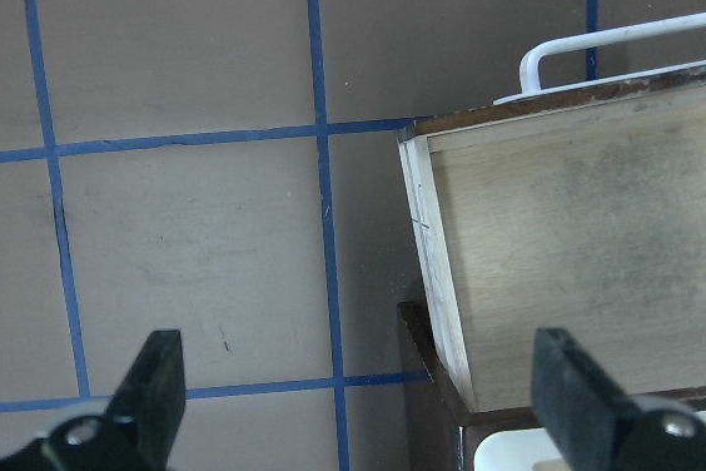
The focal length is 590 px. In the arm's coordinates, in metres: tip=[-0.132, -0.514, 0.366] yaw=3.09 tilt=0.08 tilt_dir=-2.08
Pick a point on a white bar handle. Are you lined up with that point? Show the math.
White bar handle: at (679, 24)
Going straight down, the gripper lands at: (324, 179)
Gap right in the picture: about 0.223 m
Gap up in the picture: about 0.113 m
Picture right, in the arm's axes = (cos(yaw), sin(yaw)) = (cos(3.09), sin(3.09)) = (-0.999, 0.052)
Picture up, in the arm's axes = (-sin(yaw), cos(yaw)) = (-0.052, -0.999)
Move = gap right * picture right + gap up * picture up = 0.223 * (-0.999, 0.052) + 0.113 * (-0.052, -0.999) = (-0.229, -0.101) m
New position = tip + move = (-0.132, -0.514) + (-0.229, -0.101) = (-0.361, -0.615) m
Length of the move = sqrt((-0.229)^2 + (-0.101)^2) = 0.250 m
Lined up (within 0.02 m)? 0.250 >= 0.02, so no
